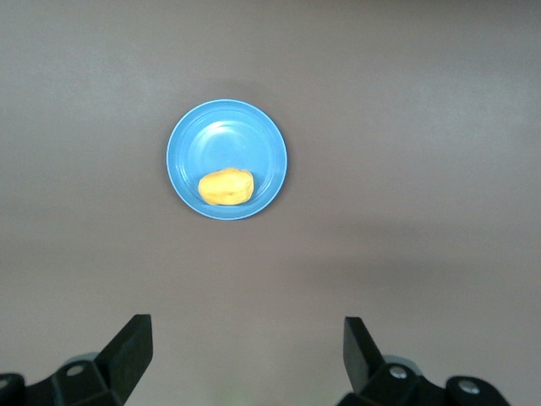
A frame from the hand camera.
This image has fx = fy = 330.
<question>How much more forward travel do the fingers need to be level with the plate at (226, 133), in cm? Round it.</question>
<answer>Roughly 40 centimetres.</answer>
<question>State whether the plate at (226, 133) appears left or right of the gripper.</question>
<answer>Left.</answer>
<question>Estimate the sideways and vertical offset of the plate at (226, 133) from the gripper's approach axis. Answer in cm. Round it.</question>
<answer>Left 6 centimetres, then up 13 centimetres.</answer>
